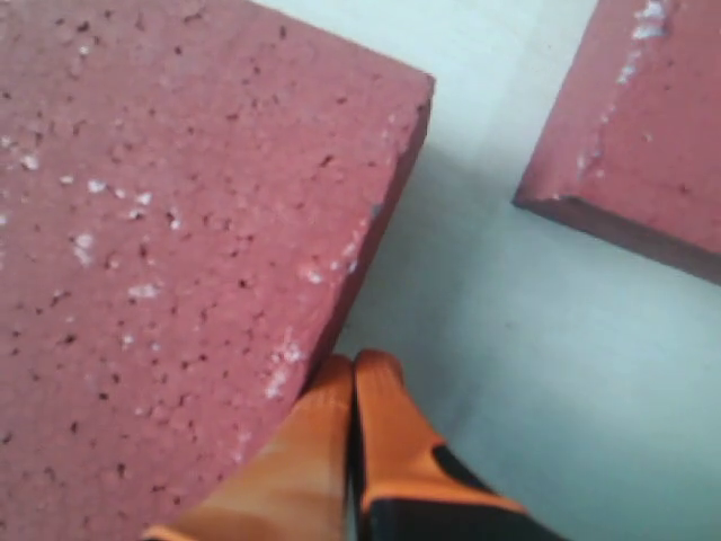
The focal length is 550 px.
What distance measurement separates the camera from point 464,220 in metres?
0.156

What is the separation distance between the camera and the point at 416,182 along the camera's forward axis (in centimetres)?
15.6

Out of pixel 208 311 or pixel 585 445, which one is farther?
pixel 585 445

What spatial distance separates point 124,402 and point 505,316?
10.1cm

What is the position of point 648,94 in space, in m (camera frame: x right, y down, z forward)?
(0.054, -0.029, 0.105)

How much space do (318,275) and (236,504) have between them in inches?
1.67

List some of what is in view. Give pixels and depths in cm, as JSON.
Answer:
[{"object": "paved brick", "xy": [642, 135], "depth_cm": 10.5}]

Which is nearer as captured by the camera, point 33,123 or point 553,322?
point 33,123

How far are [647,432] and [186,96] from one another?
147mm

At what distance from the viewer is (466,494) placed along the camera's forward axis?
0.069 metres

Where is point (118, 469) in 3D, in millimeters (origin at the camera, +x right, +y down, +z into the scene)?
(-43, 40, 101)

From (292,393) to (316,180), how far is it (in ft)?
0.125

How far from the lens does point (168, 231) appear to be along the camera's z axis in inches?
3.93

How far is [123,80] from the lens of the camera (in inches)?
3.95

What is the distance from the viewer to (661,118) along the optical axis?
10.5cm

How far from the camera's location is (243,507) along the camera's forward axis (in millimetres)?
64

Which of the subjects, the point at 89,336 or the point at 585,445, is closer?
the point at 89,336

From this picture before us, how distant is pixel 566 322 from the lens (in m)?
0.155
